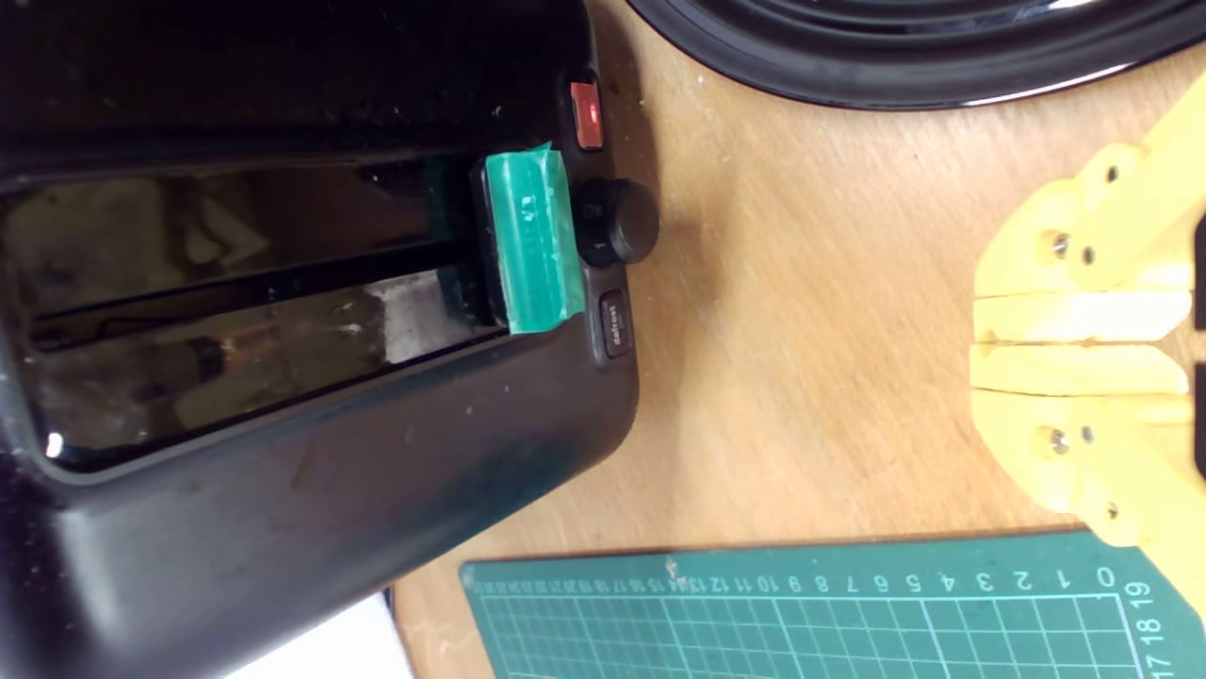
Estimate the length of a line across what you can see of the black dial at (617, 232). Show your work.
True span ≈ 3.1 cm
Opposite edges: (614, 180), (620, 263)
Span in pixels = √((620 − 614)² + (263 − 180)²) = 83 px
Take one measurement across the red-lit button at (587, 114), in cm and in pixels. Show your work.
True span ≈ 2.5 cm
Opposite edges: (583, 82), (592, 149)
Span in pixels = √((592 − 583)² + (149 − 82)²) = 68 px
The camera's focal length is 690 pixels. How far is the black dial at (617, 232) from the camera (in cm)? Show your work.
Distance = focal length × true span / span in pixels = 690 × 3.1 / 83 = 25.8 cm
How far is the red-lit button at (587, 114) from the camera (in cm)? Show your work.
Distance = focal length × true span / span in pixels = 690 × 2.5 / 68 = 25.4 cm
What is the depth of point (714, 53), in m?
0.270
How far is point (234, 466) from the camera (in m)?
0.180
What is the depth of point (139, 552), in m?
0.168
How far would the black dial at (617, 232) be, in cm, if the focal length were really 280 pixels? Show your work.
Distance = focal length × true span / span in pixels = 280 × 3.1 / 83 = 10.5 cm
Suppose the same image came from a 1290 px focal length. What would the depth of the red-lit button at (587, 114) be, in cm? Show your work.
Distance = focal length × true span / span in pixels = 1290 × 2.5 / 68 = 47.4 cm
